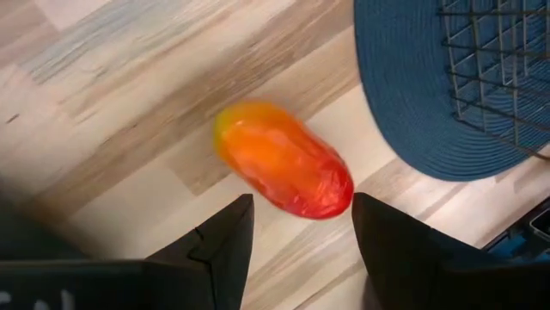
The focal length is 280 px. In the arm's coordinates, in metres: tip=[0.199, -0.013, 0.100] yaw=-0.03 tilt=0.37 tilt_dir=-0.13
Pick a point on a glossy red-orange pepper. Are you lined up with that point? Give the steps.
Glossy red-orange pepper: pixel (284, 159)
Where the gripper would land: (258, 154)
Offset right in the image ≈ 0.015 m
Offset up in the image ≈ -0.005 m
Image right, in the arm's axes = (cos(yaw), sin(yaw)) = (cos(-0.03), sin(-0.03)) = (1.000, -0.030)
Image up, in the arm's axes = (-sin(yaw), cos(yaw)) = (0.030, 1.000)
Move = offset right × image right + offset up × image up = 0.015 × (1.000, -0.030) + (-0.005) × (0.030, 1.000) = (0.015, -0.005) m
Target = tip + move = (0.199, -0.013) + (0.015, -0.005) = (0.214, -0.018) m
Length of the move = √(0.015² + (-0.005)²) = 0.016 m
Lined up (within 0.02 m)? 0.016 < 0.02, so yes
